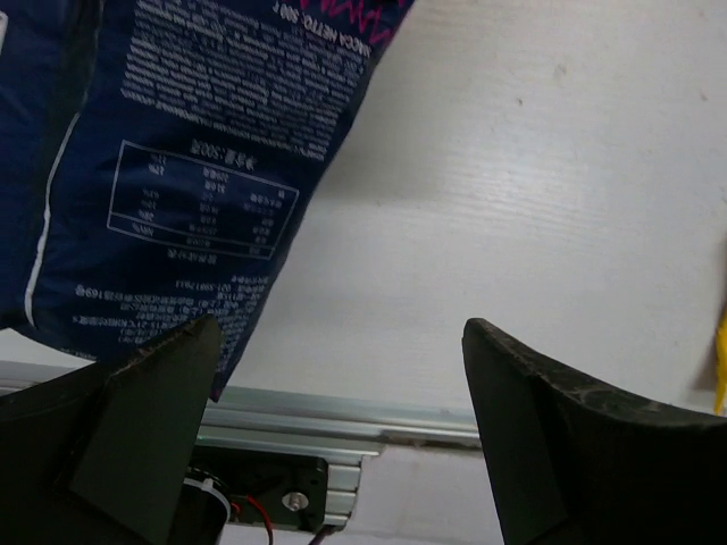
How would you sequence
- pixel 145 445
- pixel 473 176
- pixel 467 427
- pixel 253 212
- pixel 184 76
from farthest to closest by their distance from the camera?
pixel 467 427 > pixel 473 176 > pixel 253 212 > pixel 184 76 > pixel 145 445

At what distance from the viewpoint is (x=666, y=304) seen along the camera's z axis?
0.809 feet

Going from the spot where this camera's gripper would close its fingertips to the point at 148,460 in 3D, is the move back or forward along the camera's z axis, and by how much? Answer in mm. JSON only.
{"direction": "back", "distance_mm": 48}

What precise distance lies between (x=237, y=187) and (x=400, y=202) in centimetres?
8.5

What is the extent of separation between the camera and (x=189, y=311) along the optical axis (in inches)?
7.54

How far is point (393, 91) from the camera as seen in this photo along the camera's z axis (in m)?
0.199

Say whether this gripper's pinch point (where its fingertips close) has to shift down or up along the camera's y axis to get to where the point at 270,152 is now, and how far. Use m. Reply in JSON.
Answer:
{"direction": "up", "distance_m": 0.064}

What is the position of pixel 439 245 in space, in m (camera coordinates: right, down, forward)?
(0.044, -0.016, 0.234)

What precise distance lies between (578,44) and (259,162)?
0.471ft

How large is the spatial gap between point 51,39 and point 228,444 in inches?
10.20

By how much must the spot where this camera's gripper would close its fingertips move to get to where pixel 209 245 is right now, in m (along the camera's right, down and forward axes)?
(-0.052, -0.029, 0.027)

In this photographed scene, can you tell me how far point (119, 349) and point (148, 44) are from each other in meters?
0.119

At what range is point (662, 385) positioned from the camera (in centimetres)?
27.4

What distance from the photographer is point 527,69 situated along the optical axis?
0.193 metres

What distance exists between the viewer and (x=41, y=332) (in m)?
0.173

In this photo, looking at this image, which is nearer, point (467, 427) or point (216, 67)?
point (216, 67)

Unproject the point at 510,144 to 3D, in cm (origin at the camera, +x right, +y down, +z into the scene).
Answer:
(7.3, -6.2, 20.8)

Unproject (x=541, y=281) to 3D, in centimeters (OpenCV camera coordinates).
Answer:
(10.1, 0.2, 24.2)

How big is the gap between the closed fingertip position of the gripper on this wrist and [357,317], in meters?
0.108

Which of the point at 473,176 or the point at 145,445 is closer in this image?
the point at 145,445

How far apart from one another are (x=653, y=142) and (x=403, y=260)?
0.425 ft

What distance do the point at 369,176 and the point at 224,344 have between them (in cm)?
10.7

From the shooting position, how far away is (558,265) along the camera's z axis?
23.7cm

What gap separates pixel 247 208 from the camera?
175mm

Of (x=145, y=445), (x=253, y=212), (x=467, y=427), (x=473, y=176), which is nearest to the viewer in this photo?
(x=145, y=445)

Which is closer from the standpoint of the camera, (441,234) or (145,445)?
(145,445)

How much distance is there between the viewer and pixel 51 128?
0.148 m
